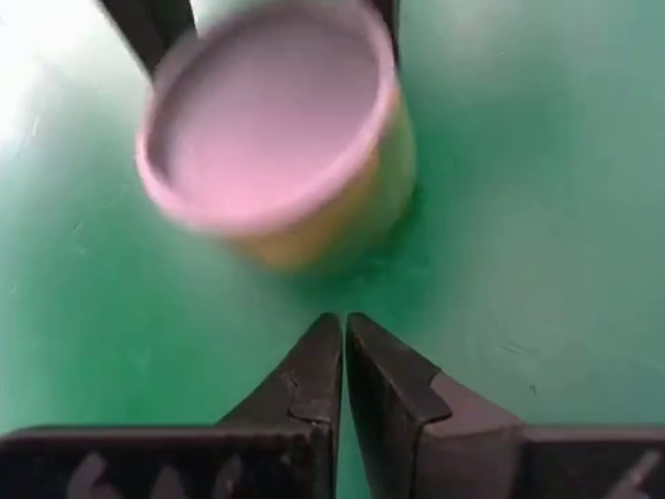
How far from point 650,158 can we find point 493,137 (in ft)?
0.129

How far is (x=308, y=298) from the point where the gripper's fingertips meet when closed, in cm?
2.8

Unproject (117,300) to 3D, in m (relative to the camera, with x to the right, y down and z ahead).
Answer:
(-0.081, 0.019, 0.162)

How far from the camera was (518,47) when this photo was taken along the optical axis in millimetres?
150

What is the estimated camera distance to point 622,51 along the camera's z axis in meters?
0.136

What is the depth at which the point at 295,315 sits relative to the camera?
135mm

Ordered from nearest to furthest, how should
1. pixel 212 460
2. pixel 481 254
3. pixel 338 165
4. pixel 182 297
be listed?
pixel 212 460
pixel 338 165
pixel 481 254
pixel 182 297

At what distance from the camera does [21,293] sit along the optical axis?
0.182 metres

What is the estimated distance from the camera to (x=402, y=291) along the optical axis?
0.416 feet

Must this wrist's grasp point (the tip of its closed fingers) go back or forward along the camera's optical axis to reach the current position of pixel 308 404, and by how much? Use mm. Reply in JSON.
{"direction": "back", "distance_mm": 47}

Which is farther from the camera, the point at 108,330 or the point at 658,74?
the point at 108,330

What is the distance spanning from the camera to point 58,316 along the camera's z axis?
0.168 metres

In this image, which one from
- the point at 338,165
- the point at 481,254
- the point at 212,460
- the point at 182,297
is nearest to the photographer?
the point at 212,460

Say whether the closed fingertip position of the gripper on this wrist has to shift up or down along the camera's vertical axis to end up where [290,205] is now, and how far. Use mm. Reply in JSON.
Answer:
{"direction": "up", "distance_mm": 29}

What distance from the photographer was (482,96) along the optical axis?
14.6cm

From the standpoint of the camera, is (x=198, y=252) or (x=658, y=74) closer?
(x=658, y=74)

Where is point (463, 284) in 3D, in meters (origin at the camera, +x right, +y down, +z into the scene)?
(0.035, 0.009, 0.122)

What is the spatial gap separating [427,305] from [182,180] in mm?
71

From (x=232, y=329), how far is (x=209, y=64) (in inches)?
3.07

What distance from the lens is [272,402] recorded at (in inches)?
2.47

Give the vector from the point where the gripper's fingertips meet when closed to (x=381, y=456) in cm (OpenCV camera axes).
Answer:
(0.6, 1.4, -3.6)

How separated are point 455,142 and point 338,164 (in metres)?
0.065

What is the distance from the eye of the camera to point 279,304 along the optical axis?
0.138m

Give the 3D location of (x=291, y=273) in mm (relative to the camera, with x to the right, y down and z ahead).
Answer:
(-13, 8, 141)

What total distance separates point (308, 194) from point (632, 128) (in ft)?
0.311

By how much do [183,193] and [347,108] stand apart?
42mm

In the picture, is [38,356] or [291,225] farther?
[38,356]
